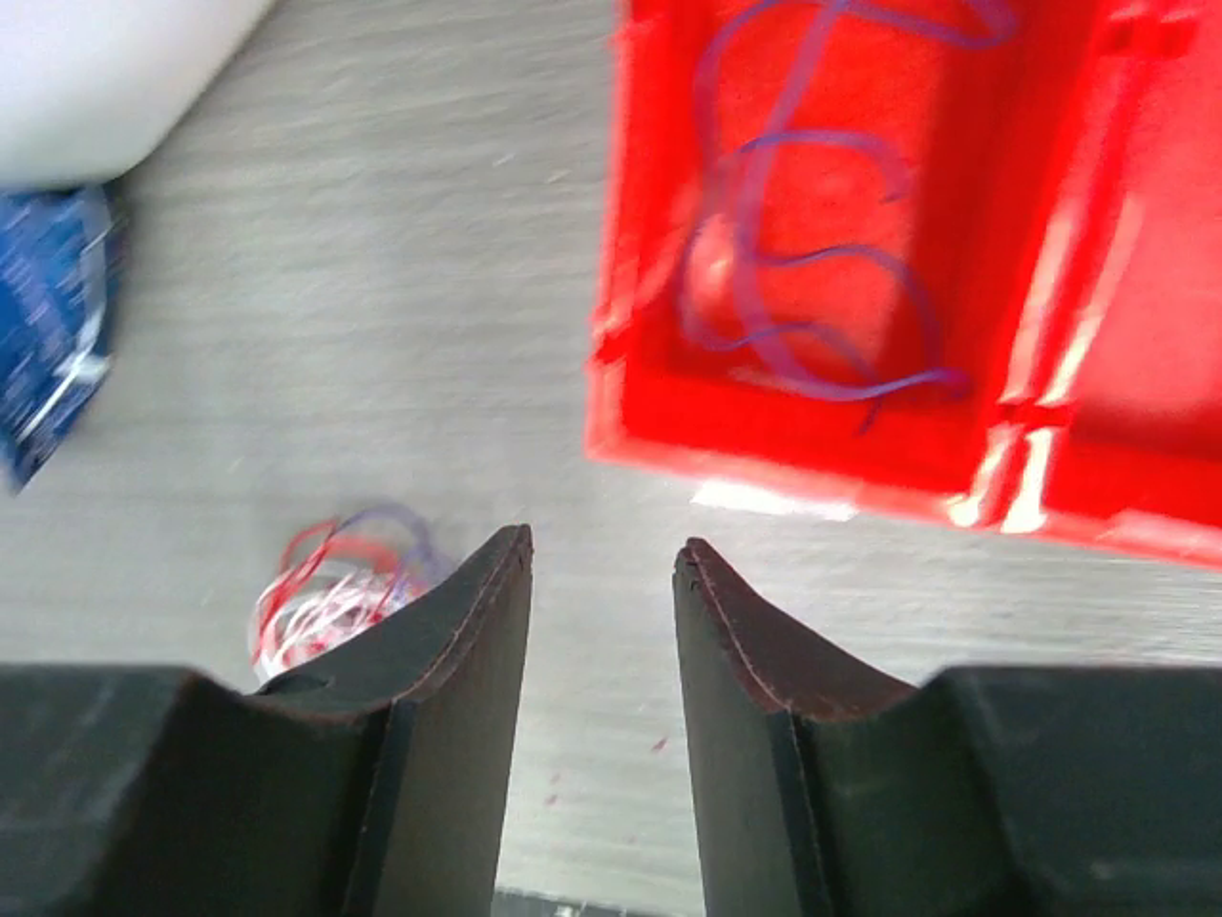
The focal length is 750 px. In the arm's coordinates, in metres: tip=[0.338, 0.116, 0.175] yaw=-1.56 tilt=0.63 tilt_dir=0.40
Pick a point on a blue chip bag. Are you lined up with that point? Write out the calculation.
Blue chip bag: pixel (62, 243)
Going straight down, the gripper lands at: (676, 441)
Error right in the picture ≈ -0.268 m
Error up in the picture ≈ 0.054 m
Picture right, in the arm's axes = (cos(yaw), sin(yaw)) = (cos(-1.56), sin(-1.56)) = (0.011, -1.000)
Picture up, in the arm's axes = (-sin(yaw), cos(yaw)) = (1.000, 0.011)
Move = error right × picture right + error up × picture up = -0.268 × (0.011, -1.000) + 0.054 × (1.000, 0.011) = (0.051, 0.269) m
New position = tip + move = (0.338, 0.116) + (0.051, 0.269) = (0.389, 0.385) m
Distance to move = √(0.051² + 0.269²) = 0.274 m
Lined up (within 0.02 m)? 0.274 ≥ 0.02, so no
